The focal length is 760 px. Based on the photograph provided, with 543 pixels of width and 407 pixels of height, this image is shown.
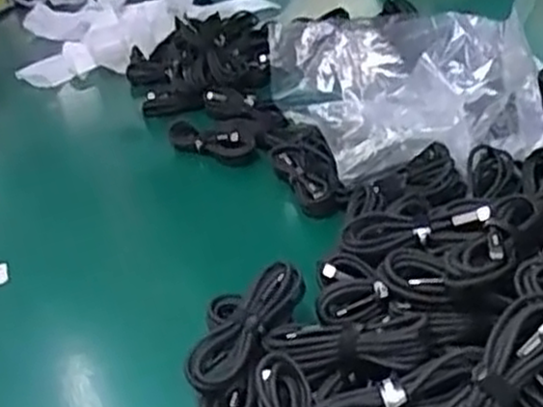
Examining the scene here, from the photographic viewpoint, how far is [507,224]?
1.640ft

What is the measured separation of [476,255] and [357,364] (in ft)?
0.333

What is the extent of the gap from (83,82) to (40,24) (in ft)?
0.826

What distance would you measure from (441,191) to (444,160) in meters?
0.029

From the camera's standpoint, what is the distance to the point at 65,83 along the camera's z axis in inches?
39.38

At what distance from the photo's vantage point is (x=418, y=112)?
675 millimetres

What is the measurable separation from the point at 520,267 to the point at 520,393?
0.275 feet

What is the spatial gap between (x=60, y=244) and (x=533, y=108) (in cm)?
41.8

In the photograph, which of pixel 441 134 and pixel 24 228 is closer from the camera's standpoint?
pixel 441 134

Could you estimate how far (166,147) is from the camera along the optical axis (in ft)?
2.696

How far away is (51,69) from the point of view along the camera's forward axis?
1.044 meters

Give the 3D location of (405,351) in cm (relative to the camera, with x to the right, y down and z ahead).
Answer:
(8.1, 8.9, 45.5)

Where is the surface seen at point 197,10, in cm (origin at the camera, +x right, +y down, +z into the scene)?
(-11.0, -28.8, 115.3)

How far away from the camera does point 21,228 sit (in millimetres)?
717

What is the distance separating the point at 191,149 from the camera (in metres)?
0.802

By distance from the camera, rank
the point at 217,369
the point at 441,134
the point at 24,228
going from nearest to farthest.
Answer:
the point at 217,369 < the point at 441,134 < the point at 24,228

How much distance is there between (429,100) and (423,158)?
6.4 cm

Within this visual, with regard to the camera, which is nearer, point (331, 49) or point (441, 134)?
point (441, 134)

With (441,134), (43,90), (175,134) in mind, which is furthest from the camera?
(43,90)

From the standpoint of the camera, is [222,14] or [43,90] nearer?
[43,90]

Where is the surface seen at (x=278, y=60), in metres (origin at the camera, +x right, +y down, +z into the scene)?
(0.007, -0.144, 0.774)

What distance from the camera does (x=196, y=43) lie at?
94.6 centimetres

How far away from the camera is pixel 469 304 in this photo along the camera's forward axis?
1.543ft
